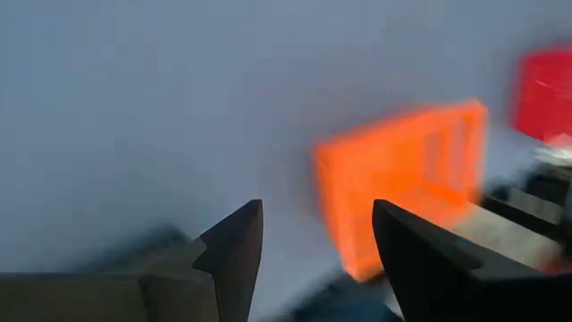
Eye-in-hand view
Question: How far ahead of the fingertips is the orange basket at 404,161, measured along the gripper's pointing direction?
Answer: Looks like 20.2 centimeters.

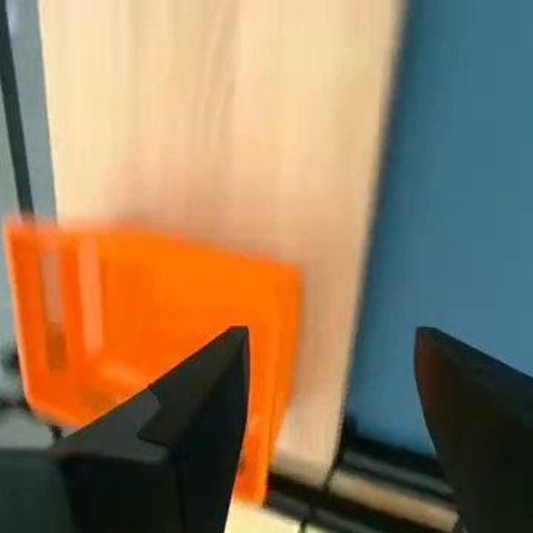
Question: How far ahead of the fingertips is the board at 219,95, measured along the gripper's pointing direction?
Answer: Looks like 16.0 centimeters.

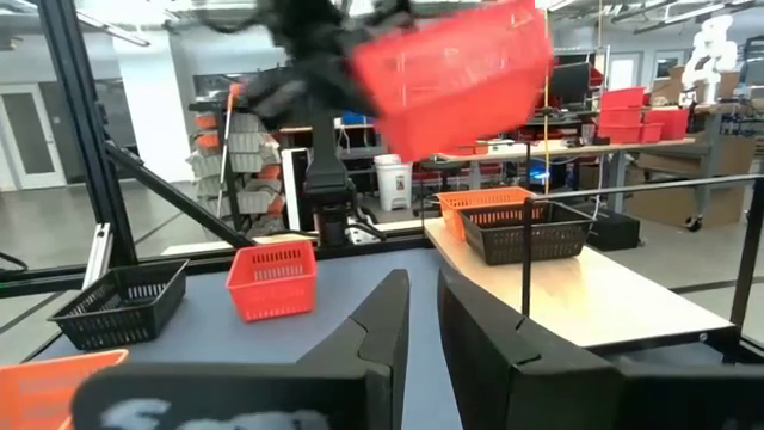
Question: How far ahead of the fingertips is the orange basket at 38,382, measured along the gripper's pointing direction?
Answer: Looks like 16.1 centimeters.

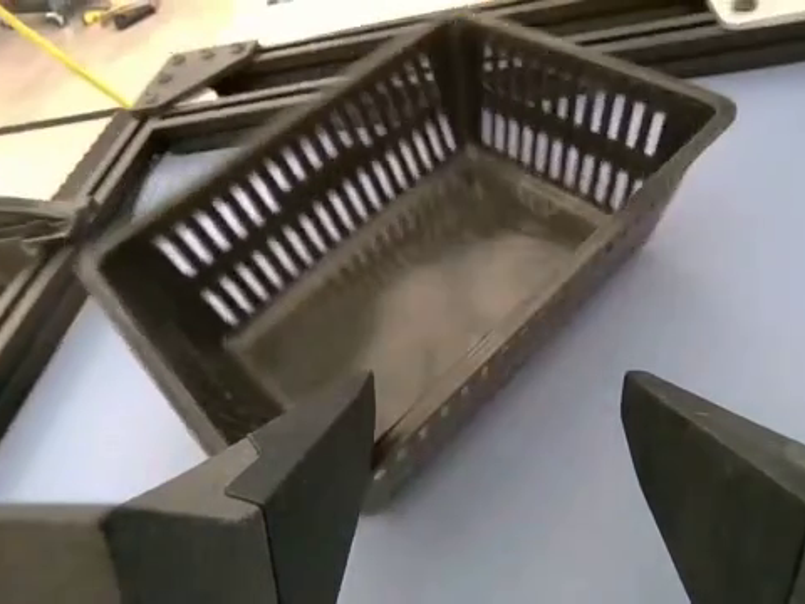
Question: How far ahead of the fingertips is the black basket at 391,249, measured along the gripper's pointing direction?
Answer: Looks like 9.9 centimeters.

